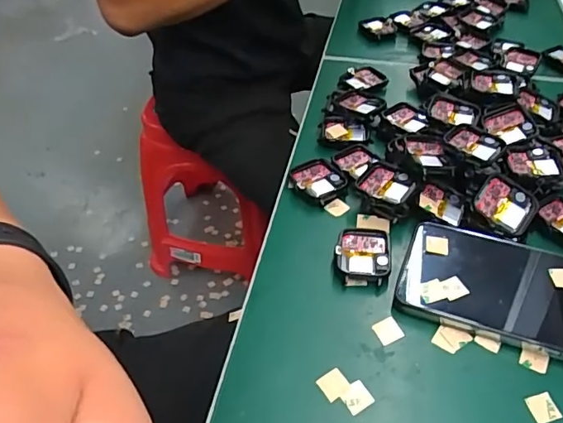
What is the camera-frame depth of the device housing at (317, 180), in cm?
39.9
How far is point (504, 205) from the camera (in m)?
0.355
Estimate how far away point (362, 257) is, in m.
0.339
